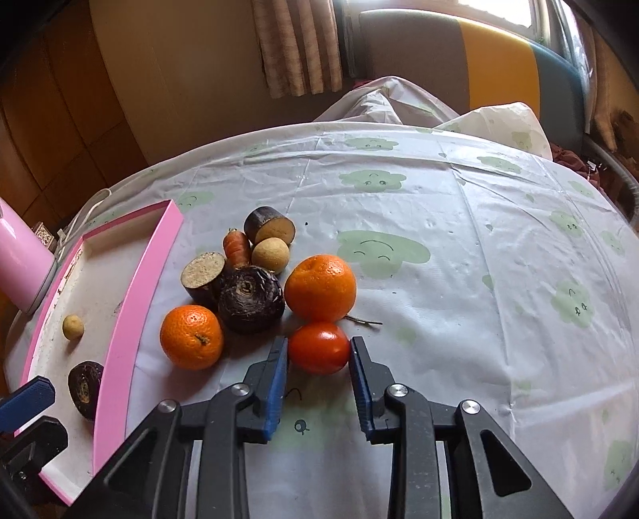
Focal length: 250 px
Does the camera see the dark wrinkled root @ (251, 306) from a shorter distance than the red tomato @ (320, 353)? no
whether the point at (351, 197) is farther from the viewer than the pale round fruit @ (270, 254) yes
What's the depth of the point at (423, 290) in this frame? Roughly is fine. 148 millimeters
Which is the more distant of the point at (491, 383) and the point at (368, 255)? the point at (368, 255)
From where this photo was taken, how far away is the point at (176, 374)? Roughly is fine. 133 millimeters
